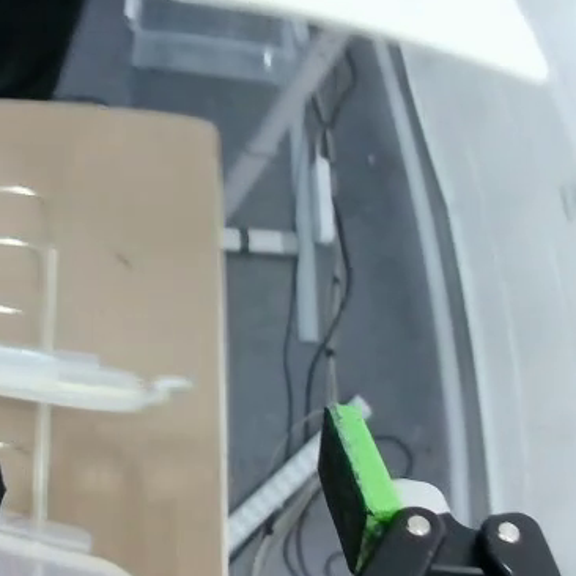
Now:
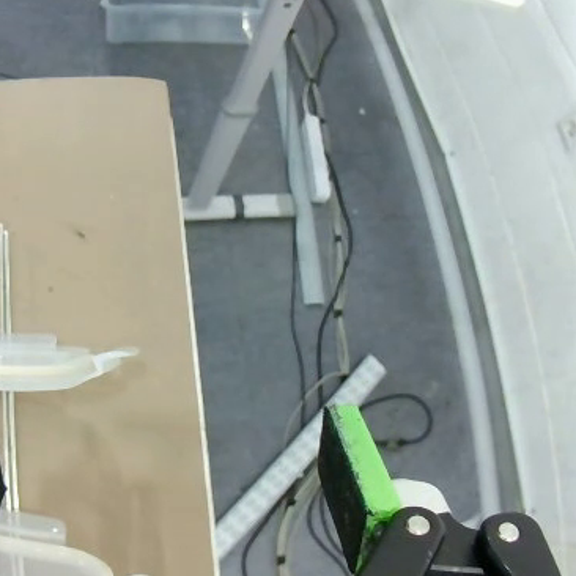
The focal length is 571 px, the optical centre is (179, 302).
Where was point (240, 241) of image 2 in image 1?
[242, 274]
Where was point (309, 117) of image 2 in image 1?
[320, 161]
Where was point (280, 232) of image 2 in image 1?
[282, 269]
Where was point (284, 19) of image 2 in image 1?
[315, 70]
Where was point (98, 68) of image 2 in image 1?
[124, 91]
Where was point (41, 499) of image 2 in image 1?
[69, 507]
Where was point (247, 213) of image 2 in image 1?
[252, 247]
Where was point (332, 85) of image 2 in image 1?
[345, 131]
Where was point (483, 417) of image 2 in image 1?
[462, 466]
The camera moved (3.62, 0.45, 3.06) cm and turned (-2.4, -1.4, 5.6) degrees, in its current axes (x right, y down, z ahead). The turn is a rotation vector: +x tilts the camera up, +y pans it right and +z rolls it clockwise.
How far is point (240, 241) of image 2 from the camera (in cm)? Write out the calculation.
Match in image 1: (242, 274)
Lens distortion: small
With the camera's turn undone = (242, 274) rotated by (2.4, 1.4, -5.6) degrees = (252, 243)
Shift in x = 252 - 240 = 12 px
Pixels from centre = 252 - 179 = 73 px
Depth = (focal length · move right - pixels from centre · move ahead) / shift = (571 · 3.62 - 73 · 3.06) / 12 = (2067.02 - 223.38) / 12 = 1843.64 / 12 = 153.6 cm
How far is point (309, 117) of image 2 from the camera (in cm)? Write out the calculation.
Match in image 1: (320, 161)
Lens distortion: too large to triangulate
Estimated depth ≈ 171.5 cm
